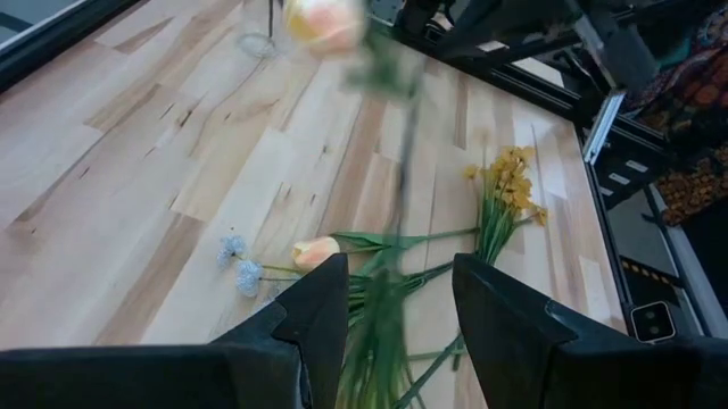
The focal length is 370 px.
Check which of the surface at (x=489, y=163) and the surface at (x=125, y=151) is farther from the camera.
The surface at (x=489, y=163)
Out of the surface at (x=74, y=339) and the surface at (x=126, y=247), which one is the farther away?
The surface at (x=126, y=247)
Work out how far the surface at (x=129, y=307) is from the camera's viewpoint.
Approximately 28.6 centimetres
For this image, determine the depth of the surface at (x=703, y=80).
Approximately 230.9 centimetres
depth from camera for the surface at (x=455, y=368)
Approximately 34.8 centimetres
